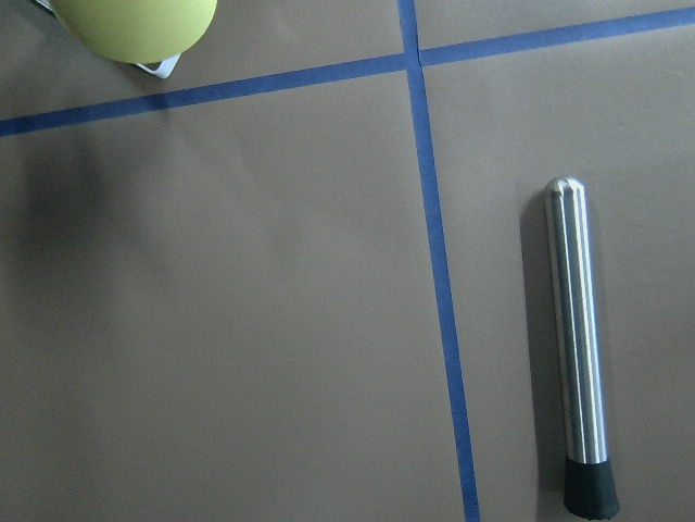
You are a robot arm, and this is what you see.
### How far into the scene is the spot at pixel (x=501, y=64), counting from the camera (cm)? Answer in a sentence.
The distance between the lens and the spot at pixel (x=501, y=64) is 30.6cm.

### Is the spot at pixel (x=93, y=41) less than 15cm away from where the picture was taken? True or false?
false

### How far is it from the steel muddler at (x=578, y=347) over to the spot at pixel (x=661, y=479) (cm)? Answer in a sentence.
The actual distance between the steel muddler at (x=578, y=347) and the spot at pixel (x=661, y=479) is close to 11.6cm.

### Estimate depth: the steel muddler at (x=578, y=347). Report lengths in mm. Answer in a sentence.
The steel muddler at (x=578, y=347) lies at roughly 304mm from the camera.

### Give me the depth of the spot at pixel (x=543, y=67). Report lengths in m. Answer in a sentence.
Along the camera's viewing axis, the spot at pixel (x=543, y=67) is 0.306m out.

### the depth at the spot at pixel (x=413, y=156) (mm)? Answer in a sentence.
From where the picture was taken, the spot at pixel (x=413, y=156) is about 314mm away.

